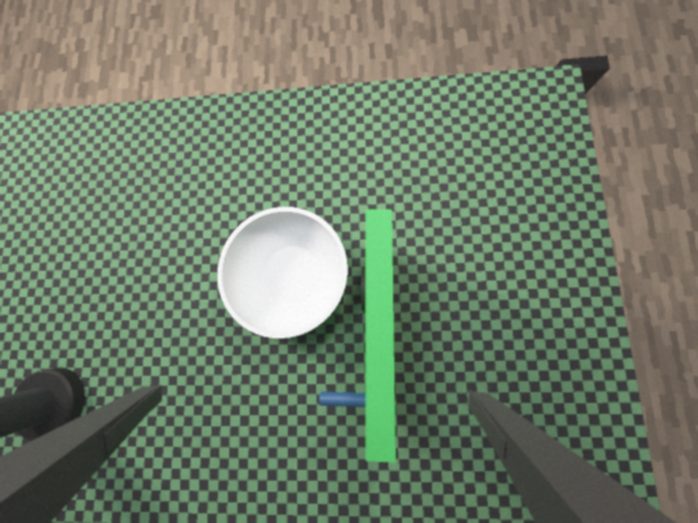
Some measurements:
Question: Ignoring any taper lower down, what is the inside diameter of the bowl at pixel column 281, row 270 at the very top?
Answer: approximately 151 millimeters

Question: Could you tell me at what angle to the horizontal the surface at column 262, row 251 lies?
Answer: approximately 32°

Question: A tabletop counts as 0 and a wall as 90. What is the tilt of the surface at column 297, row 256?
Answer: approximately 0°

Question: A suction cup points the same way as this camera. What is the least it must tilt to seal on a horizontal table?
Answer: approximately 10°

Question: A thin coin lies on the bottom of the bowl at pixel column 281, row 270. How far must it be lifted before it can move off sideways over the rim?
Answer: approximately 48 millimeters

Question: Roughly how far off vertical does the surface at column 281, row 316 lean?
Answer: approximately 53°

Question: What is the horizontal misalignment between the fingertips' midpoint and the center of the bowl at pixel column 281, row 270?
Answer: approximately 118 millimeters

